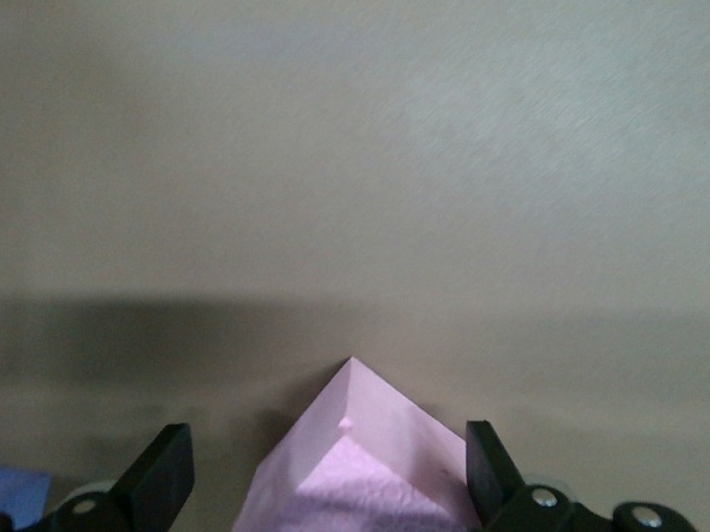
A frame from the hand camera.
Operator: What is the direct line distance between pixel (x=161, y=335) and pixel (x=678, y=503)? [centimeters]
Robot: Looks like 21.1 centimeters.
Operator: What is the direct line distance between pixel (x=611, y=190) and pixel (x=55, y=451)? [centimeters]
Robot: Looks like 23.5 centimeters.
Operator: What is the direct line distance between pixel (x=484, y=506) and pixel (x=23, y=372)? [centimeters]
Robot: Looks like 17.2 centimeters.
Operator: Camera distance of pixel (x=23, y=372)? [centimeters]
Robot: Roughly 17.9 centimeters.
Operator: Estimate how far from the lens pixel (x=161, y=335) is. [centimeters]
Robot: Around 17.7 centimeters.
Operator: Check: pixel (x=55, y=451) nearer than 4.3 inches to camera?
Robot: Nope.
